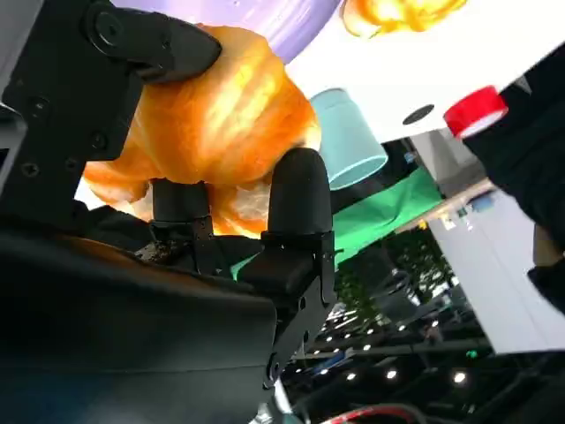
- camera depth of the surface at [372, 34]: 277 mm
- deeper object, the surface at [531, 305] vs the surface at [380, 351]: The surface at [380, 351]
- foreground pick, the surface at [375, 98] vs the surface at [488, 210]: The surface at [375, 98]
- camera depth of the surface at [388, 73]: 408 mm
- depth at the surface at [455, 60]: 443 mm
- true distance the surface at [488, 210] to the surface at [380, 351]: 2288 mm
